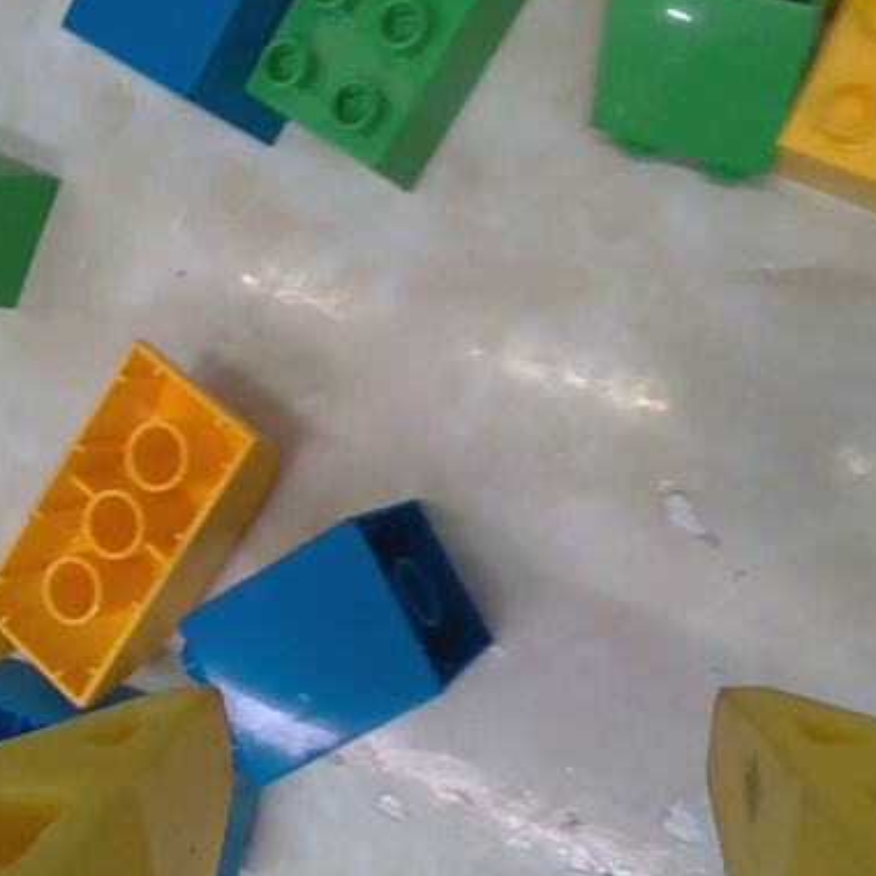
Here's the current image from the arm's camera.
Relative to the gripper, the loose legos seen at (123, 521) is on the left.
The distance between the camera and the loose legos seen at (123, 521) comes out to 17.7 centimeters.
